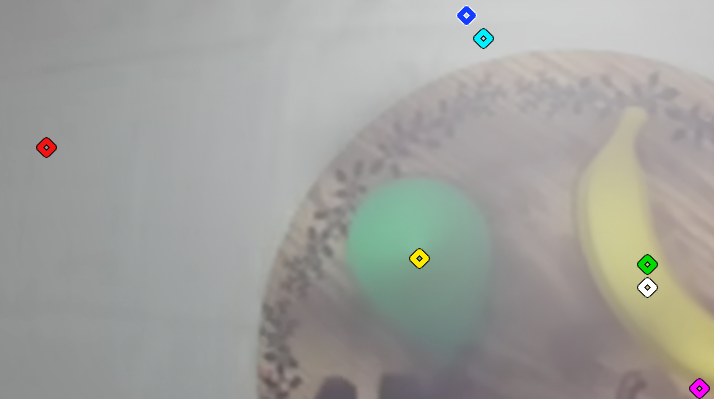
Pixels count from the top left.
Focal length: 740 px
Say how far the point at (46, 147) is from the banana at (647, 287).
Roughly 37.7 cm.
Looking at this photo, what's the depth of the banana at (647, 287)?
Maybe 28.5 cm.
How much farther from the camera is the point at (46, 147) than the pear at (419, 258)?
By about 15.1 cm.
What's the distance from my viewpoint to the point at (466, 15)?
It's 36.4 cm away.
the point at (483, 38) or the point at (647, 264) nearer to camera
Going with the point at (647, 264).
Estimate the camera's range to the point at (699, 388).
Estimated at 30.2 cm.
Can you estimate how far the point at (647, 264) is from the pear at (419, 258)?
About 9.6 cm.
